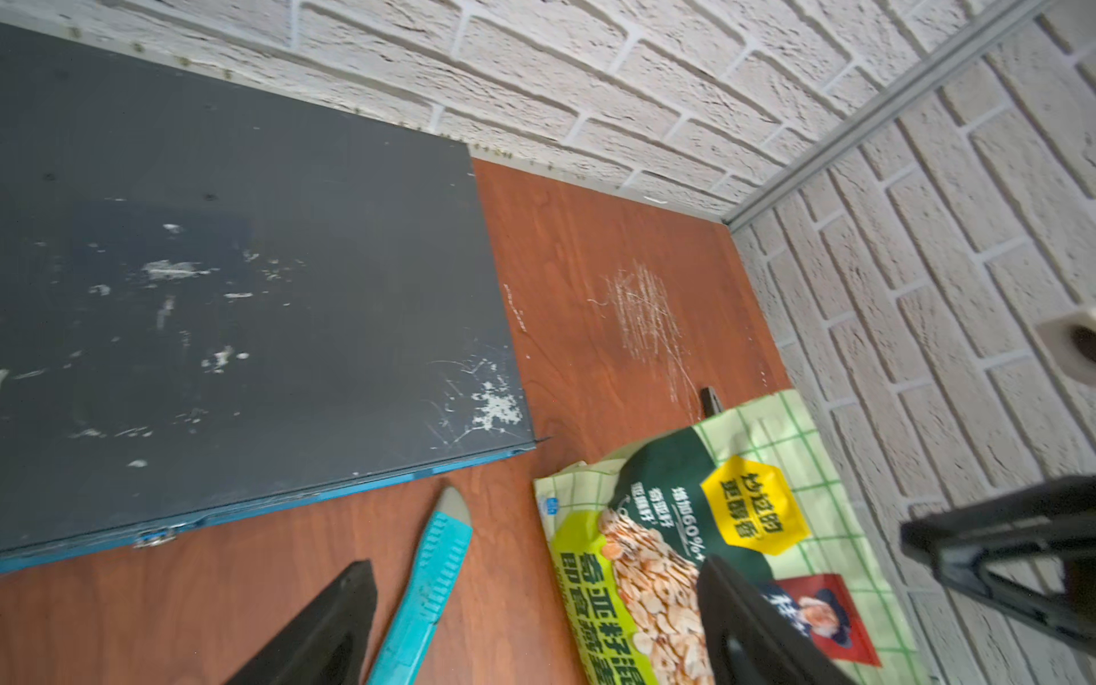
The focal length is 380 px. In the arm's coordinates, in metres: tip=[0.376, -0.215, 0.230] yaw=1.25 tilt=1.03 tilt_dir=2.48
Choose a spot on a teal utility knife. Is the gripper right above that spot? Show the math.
Teal utility knife: pixel (447, 536)
Going straight down, the gripper lands at: (399, 566)
Offset right in the picture ≈ 0.035 m
Offset up in the picture ≈ 0.018 m
Picture right, in the arm's axes = (cos(yaw), sin(yaw)) = (cos(1.25), sin(1.25)) = (0.315, 0.949)
Picture up, in the arm's axes = (-sin(yaw), cos(yaw)) = (-0.949, 0.315)
Move = offset right × picture right + offset up × picture up = 0.035 × (0.315, 0.949) + 0.018 × (-0.949, 0.315) = (-0.006, 0.039) m
Target = tip + move = (0.376, -0.215) + (-0.006, 0.039) = (0.370, -0.176) m
Distance to move = √((-0.006)² + 0.039²) = 0.039 m
Lined up (within 0.02 m)? 0.039 ≥ 0.02, so no
